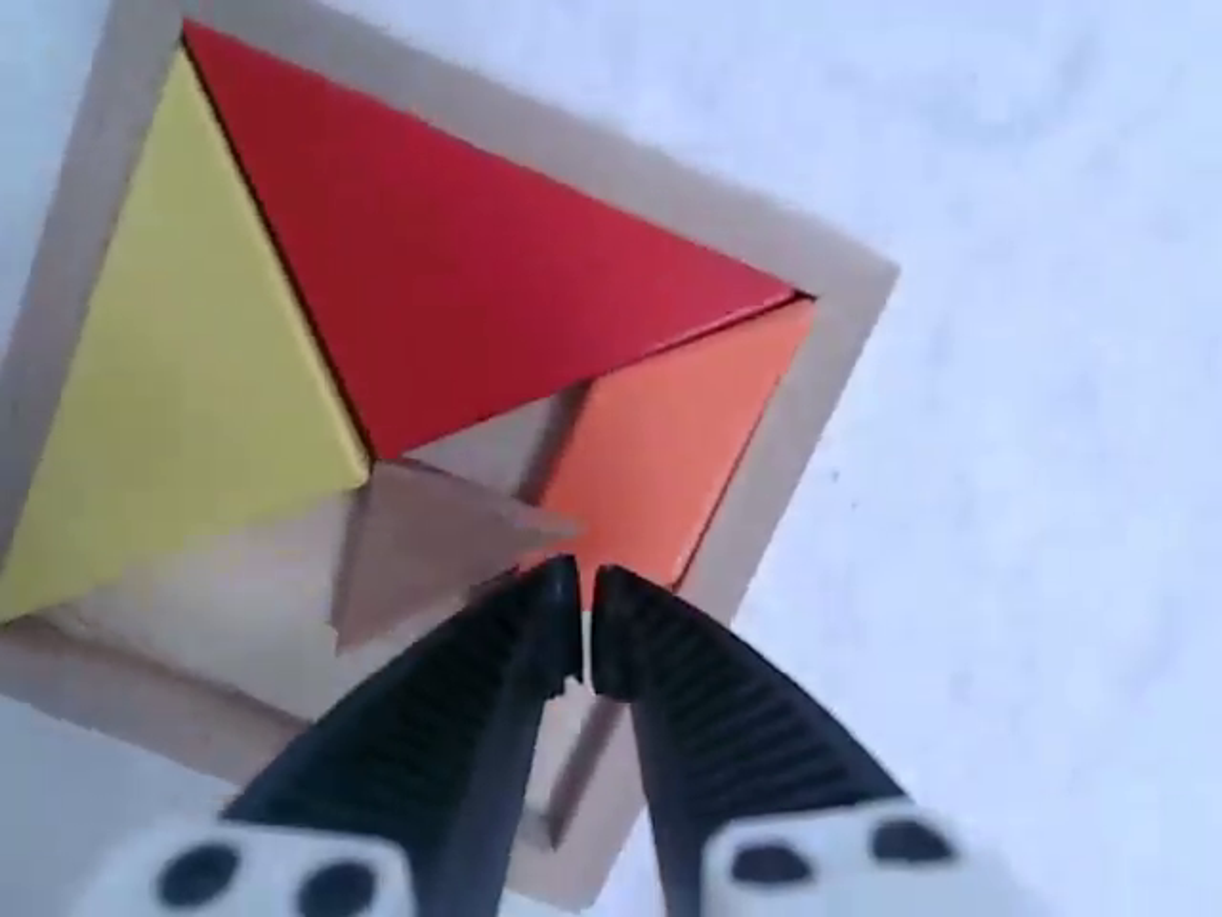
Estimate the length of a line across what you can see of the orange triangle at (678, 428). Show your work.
True size: about 2.7 cm
Edges: (591, 384), (739, 459)
Size in pixels = sqrt((739 - 591)^2 + (459 - 384)^2) = 166 px
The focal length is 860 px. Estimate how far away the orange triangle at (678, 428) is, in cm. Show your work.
Distance = focal length * true size / size in pixels = 860 * 2.7 / 166 = 14.0 cm
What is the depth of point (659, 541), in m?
0.146
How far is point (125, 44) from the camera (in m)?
0.130
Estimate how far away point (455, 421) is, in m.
0.141
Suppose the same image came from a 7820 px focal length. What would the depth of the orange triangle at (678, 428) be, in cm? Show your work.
Distance = focal length * true size / size in pixels = 7820 * 2.7 / 166 = 127.2 cm
